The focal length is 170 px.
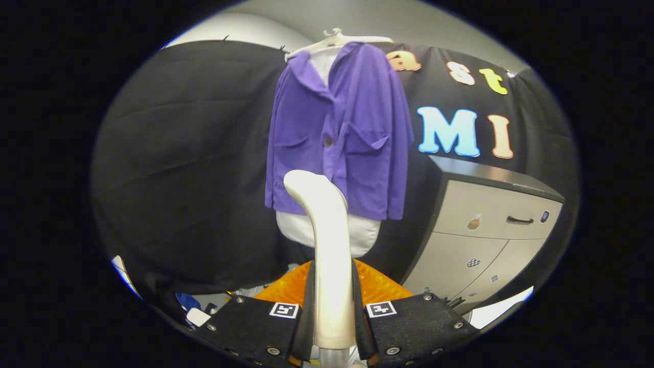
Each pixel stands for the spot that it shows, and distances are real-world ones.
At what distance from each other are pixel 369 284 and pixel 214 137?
96.3 cm

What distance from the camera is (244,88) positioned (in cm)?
72.8

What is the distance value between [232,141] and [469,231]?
109.9cm

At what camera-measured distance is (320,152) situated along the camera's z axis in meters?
0.38

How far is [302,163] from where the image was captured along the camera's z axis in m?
0.42

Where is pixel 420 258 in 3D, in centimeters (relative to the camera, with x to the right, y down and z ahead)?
(23.2, 20.8, 36.7)

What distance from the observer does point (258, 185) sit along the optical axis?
0.97 metres

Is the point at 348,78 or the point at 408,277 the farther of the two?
the point at 408,277

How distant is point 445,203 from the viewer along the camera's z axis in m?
0.30

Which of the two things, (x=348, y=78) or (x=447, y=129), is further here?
(x=447, y=129)

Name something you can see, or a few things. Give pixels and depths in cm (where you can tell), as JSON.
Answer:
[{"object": "grey cabinet", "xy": [485, 240]}, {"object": "black cloth wall", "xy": [194, 168], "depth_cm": 64.3}, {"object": "pale ceiling", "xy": [388, 18]}]

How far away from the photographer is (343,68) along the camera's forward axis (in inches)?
12.52

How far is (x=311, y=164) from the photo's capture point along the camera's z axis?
15.83 inches

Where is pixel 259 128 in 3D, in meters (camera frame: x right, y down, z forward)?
(-0.451, -0.437, 0.894)

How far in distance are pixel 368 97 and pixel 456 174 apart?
27.7cm

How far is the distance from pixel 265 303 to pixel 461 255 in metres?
0.46

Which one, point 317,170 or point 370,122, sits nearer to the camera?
point 370,122

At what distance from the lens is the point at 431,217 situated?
0.33 m
